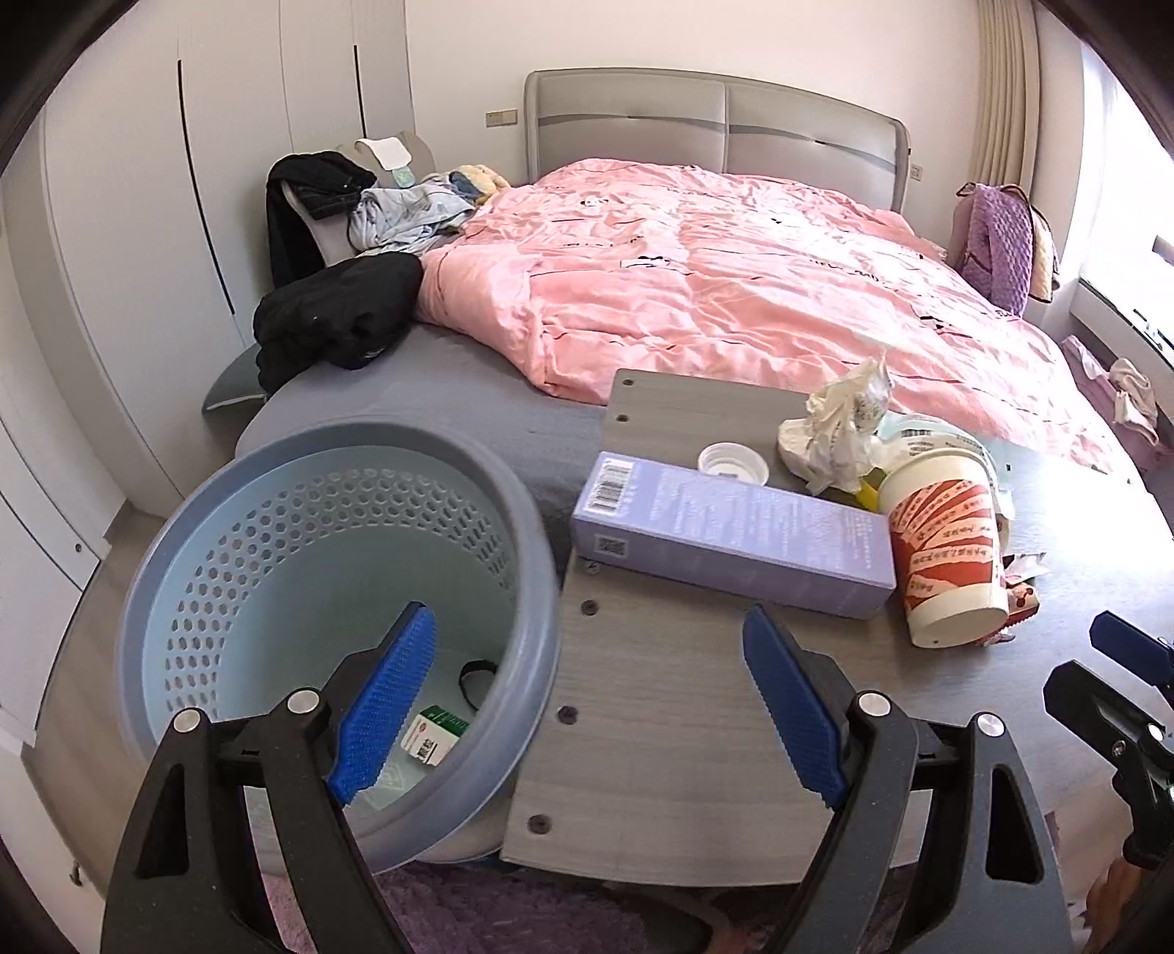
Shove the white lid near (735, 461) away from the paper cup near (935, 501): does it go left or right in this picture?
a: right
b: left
b

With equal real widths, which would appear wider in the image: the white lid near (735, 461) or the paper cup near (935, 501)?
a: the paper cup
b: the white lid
a

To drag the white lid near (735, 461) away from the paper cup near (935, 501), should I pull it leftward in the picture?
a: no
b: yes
b

